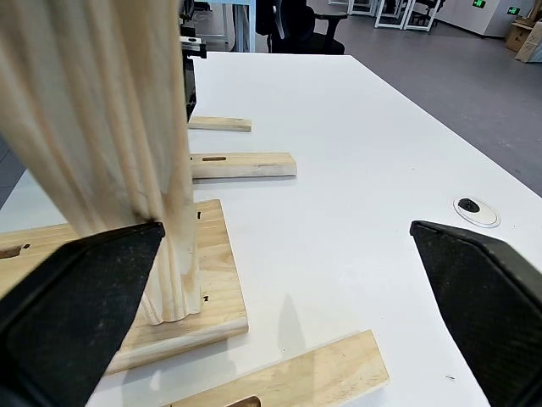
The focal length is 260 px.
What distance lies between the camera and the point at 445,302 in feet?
0.253

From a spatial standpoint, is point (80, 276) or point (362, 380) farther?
point (362, 380)

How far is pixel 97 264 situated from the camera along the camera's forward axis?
2.68 inches

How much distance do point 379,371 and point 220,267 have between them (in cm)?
14.4

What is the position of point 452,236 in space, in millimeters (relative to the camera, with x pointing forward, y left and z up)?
(76, -51, -6)

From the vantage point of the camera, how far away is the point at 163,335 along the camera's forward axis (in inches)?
7.14

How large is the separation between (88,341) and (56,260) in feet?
0.071

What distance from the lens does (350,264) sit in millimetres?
271

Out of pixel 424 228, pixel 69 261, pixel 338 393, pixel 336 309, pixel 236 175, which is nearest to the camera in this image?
pixel 69 261

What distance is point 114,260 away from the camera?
0.074 metres

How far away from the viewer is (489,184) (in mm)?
399

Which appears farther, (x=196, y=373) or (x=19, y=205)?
(x=19, y=205)

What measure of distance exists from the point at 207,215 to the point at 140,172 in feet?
0.565

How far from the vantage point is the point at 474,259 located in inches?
2.64

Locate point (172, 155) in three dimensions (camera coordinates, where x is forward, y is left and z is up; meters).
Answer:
(0.097, 0.041, 0.023)

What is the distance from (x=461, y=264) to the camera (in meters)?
0.071

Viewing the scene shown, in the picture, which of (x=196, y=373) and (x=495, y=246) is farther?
(x=196, y=373)

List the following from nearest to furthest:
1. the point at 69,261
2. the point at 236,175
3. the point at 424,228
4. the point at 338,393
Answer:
1. the point at 69,261
2. the point at 424,228
3. the point at 338,393
4. the point at 236,175

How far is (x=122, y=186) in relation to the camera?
96 millimetres

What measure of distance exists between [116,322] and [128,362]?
0.139 meters

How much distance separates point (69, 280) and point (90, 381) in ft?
0.091

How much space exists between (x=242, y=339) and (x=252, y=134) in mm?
347

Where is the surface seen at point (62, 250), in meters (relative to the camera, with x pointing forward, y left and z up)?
(0.065, 0.055, -0.009)
